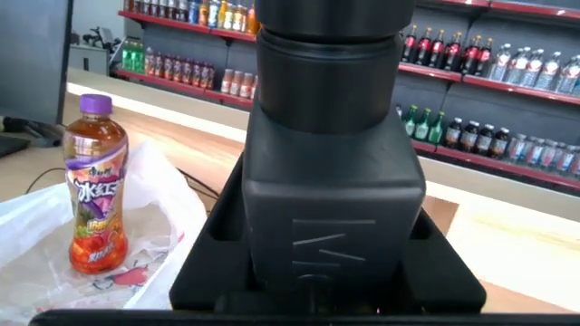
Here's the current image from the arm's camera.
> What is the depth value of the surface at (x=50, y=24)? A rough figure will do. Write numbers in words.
forty-six centimetres
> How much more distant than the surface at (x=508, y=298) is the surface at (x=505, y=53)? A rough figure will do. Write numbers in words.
one hundred seven centimetres
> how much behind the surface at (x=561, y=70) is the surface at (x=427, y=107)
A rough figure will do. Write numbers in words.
thirty-eight centimetres
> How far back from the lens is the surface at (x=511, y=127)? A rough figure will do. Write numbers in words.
one hundred sixty-eight centimetres
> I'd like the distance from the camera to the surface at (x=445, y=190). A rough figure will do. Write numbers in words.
forty-three centimetres
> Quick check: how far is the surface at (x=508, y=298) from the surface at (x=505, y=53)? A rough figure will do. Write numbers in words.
one hundred fifty-three centimetres
